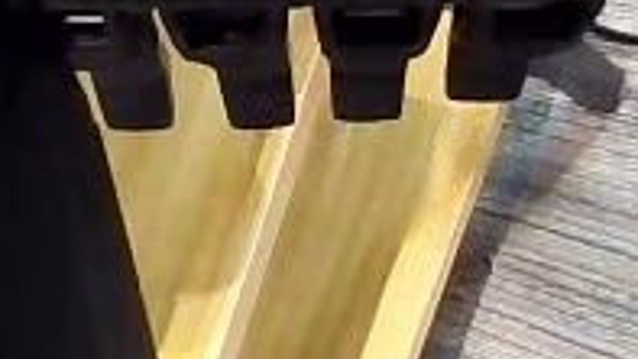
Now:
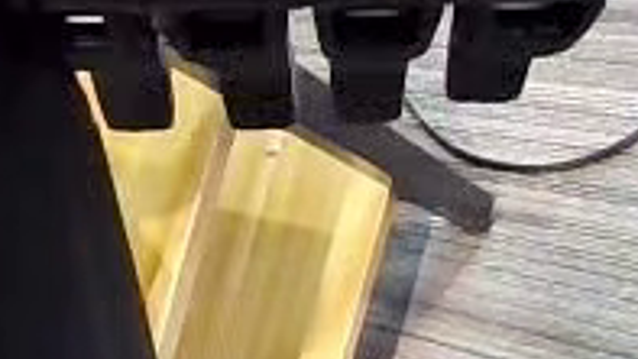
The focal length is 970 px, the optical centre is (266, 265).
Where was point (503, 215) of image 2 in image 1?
[633, 94]
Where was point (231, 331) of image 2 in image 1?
[333, 207]
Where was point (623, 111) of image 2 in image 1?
out of view
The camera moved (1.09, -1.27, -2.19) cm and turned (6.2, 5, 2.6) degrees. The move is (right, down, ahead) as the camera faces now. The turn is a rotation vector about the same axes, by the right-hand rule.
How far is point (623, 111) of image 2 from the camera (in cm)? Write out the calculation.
Same point in image 1: out of view, so can't triangulate
Estimated depth ≈ 61.3 cm
